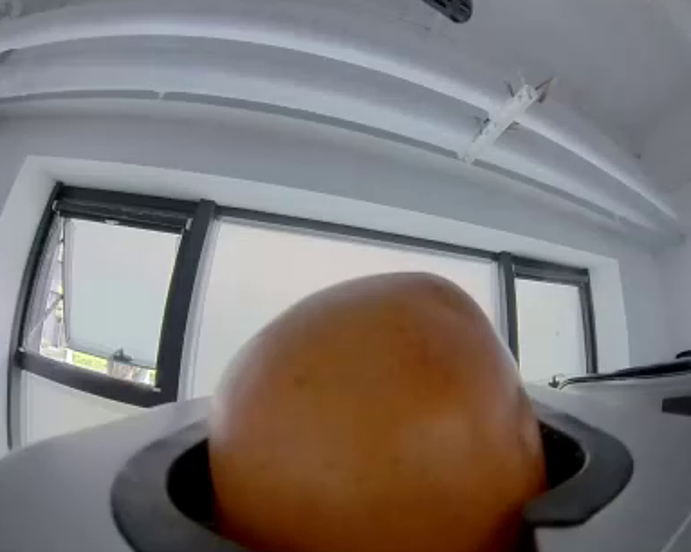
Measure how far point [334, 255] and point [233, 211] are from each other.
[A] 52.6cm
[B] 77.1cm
A

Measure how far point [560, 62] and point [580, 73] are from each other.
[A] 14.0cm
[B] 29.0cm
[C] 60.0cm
A

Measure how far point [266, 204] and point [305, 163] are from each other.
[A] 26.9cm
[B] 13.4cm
A

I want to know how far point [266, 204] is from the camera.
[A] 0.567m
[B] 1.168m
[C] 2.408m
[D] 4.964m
B

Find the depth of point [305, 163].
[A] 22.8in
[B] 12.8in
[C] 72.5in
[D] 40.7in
D

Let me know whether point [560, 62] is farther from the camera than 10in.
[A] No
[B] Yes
B

